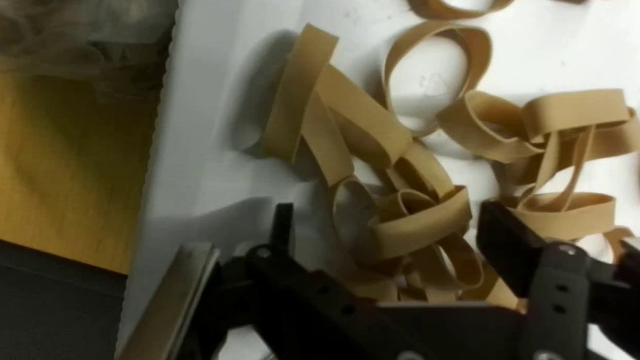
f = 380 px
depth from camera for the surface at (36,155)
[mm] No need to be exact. about 311mm
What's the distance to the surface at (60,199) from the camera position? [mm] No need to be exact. about 323mm
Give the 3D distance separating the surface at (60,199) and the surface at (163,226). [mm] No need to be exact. about 218mm
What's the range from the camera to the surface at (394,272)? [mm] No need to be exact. about 166mm
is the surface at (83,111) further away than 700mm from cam no
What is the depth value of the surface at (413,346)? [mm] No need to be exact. about 72mm
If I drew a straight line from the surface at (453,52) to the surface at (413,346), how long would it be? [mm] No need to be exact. about 122mm
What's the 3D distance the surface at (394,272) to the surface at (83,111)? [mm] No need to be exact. about 277mm
